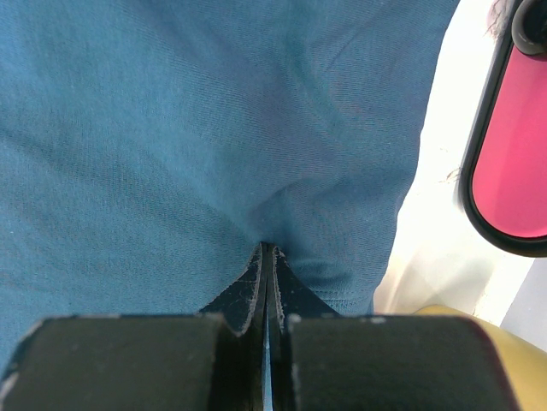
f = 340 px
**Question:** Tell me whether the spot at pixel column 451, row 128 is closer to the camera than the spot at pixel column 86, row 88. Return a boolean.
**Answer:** false

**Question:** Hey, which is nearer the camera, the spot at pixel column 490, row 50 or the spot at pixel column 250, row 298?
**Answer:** the spot at pixel column 250, row 298

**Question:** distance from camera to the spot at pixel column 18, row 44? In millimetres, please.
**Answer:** around 100 millimetres

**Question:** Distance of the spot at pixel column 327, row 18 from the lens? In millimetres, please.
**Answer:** around 126 millimetres

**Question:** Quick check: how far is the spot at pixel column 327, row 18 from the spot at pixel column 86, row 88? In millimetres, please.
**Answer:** around 90 millimetres

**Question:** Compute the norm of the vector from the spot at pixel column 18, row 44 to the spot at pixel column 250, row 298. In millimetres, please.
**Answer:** around 102 millimetres

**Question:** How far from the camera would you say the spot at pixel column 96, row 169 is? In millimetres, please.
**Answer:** around 119 millimetres

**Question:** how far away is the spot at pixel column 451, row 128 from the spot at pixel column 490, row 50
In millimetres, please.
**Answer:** around 40 millimetres

